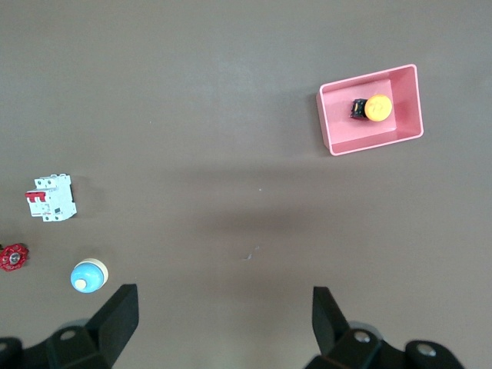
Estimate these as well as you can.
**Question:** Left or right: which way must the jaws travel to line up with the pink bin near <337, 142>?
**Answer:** It's right for the pink bin near <337, 142>.

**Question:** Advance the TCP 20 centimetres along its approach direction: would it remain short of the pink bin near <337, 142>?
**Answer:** yes

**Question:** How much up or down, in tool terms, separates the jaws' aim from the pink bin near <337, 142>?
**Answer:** The pink bin near <337, 142> is 9.3 centimetres up.

